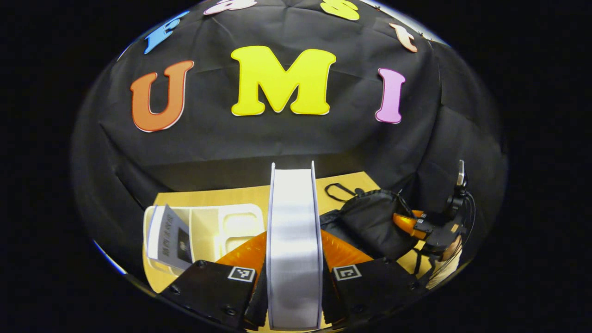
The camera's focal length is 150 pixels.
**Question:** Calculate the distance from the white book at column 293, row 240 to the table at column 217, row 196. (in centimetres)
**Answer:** 58.8 cm

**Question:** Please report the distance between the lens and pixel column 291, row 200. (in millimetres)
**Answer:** 119 mm

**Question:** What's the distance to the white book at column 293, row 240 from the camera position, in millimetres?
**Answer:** 95 mm

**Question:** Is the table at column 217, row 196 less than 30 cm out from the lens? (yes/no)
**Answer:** no

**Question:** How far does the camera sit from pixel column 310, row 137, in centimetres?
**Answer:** 57.1 cm

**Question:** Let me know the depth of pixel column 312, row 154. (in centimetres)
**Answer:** 61.9 cm

